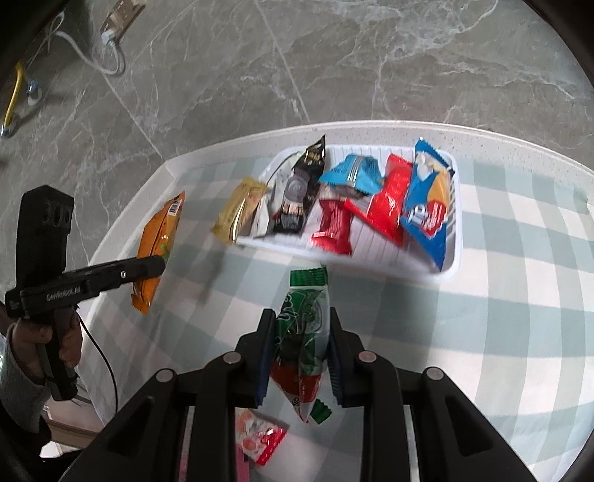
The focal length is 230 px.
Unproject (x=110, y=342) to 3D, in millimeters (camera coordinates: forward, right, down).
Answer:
(282, -334, 155)

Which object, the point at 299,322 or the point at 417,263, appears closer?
the point at 299,322

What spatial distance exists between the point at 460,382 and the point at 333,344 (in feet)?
0.43

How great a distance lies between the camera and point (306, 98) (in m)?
0.28

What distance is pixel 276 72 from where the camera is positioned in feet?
0.83

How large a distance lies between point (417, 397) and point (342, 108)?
0.34 meters

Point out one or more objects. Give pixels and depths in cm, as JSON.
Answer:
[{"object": "white tray", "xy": [455, 229], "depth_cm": 17.1}, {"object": "orange packet", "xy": [159, 229], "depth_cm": 20.4}, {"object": "gold packet", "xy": [239, 209], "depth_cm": 26.2}]

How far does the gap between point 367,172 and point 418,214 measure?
8.6 cm

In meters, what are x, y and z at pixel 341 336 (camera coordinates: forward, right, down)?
(0.095, 0.019, 0.036)

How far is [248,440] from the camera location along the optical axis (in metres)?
0.14

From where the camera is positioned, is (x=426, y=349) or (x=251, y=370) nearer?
(x=251, y=370)

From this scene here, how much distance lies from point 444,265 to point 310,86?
0.29 metres

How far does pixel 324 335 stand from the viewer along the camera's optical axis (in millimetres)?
99

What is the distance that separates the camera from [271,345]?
10.0cm

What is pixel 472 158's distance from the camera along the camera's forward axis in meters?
0.23

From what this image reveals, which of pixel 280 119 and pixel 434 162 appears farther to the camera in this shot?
pixel 280 119

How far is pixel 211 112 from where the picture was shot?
351 mm

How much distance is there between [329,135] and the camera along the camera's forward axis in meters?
0.31
